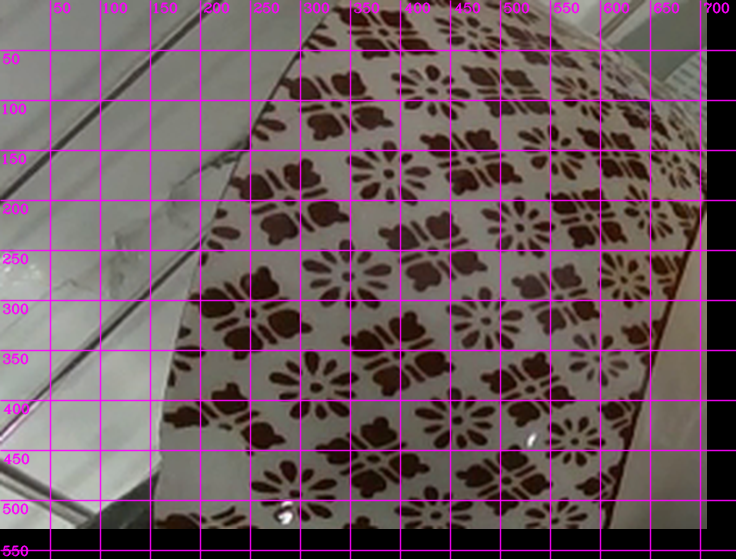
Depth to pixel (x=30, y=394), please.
About 8.0 in

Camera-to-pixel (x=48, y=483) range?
About 8.5 in

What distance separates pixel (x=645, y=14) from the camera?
About 9.5 in

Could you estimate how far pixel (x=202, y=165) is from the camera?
About 7.8 in

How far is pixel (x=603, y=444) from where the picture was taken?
About 4.2 in

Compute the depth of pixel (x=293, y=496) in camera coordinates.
About 4.2 in

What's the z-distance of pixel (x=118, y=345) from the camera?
About 8.2 in

